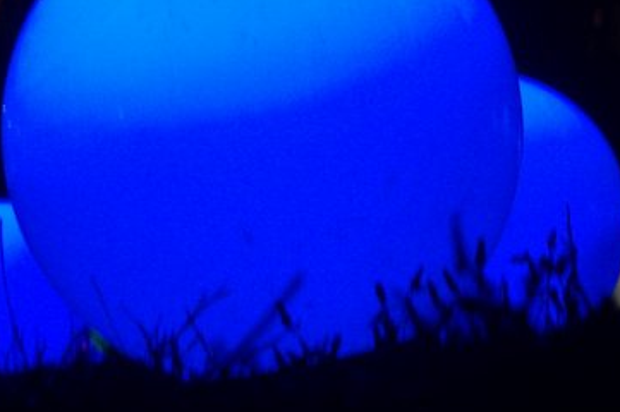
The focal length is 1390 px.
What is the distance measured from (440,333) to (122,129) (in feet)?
2.98

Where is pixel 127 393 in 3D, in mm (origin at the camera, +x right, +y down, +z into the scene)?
(-355, 366, 2719)

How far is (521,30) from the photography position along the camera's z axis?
9.21m

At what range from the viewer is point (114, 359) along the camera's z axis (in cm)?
325

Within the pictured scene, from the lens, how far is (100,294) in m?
3.59

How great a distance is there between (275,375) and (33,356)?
1870 mm

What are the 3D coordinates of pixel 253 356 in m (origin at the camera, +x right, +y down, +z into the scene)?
(-0.13, 0.36, 3.31)

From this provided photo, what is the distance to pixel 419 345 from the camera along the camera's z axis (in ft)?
9.65

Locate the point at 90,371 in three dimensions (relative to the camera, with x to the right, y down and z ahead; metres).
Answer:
(-0.49, 0.37, 3.09)

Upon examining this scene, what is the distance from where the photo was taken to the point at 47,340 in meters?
4.62

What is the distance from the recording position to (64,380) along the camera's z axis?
301 cm

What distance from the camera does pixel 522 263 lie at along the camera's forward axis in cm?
397

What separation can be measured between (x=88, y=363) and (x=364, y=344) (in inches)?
29.3

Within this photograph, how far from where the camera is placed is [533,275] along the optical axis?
3.15 m

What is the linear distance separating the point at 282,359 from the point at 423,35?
885 mm

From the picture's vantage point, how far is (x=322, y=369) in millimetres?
2900
